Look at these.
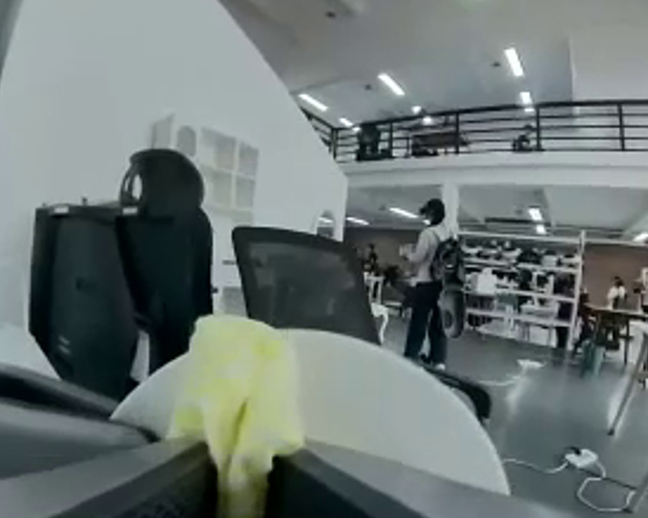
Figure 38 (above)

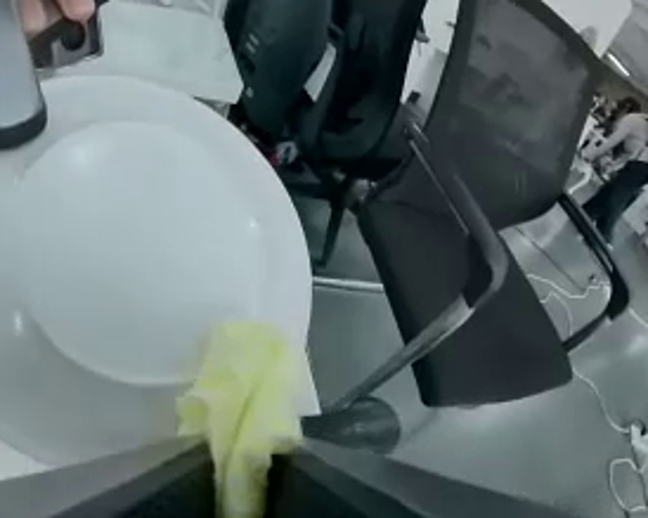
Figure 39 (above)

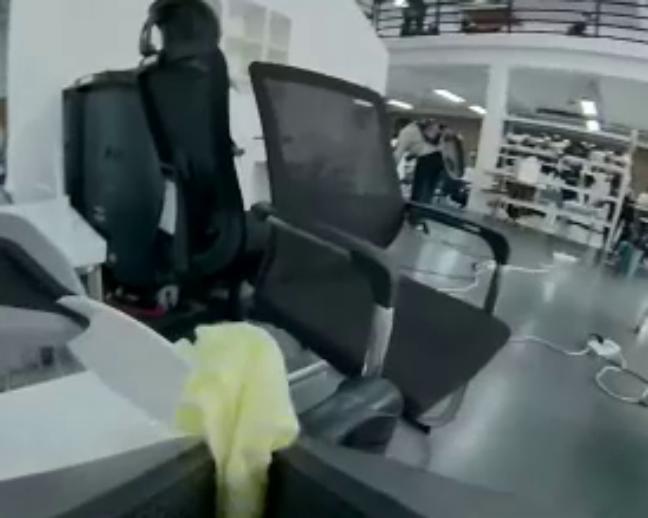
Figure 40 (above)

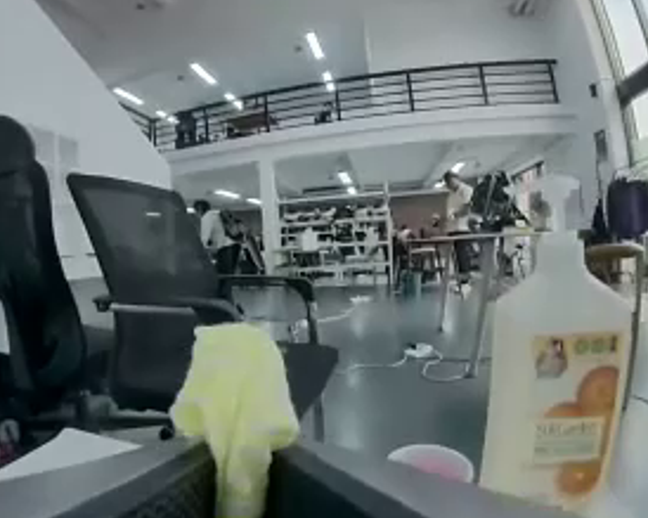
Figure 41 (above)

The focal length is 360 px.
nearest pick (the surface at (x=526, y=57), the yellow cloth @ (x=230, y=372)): yellow cloth @ (x=230, y=372)
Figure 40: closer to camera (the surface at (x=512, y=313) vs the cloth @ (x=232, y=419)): cloth @ (x=232, y=419)
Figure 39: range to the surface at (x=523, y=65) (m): 0.7
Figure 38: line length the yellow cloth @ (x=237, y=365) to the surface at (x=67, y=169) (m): 2.0
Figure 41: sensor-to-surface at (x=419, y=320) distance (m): 3.1
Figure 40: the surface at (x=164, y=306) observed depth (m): 1.4
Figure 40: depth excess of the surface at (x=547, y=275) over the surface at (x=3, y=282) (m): 2.7
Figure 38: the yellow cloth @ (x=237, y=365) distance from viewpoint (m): 0.1
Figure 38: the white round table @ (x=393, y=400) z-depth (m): 0.1
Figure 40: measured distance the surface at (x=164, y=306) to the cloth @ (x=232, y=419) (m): 1.4
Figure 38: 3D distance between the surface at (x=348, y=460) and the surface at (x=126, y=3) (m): 2.9
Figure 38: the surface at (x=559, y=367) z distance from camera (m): 3.5
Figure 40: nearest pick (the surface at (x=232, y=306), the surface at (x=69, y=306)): surface at (x=69, y=306)
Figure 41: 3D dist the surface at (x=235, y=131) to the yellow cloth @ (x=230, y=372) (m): 6.2
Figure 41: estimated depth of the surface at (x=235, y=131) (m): 5.7
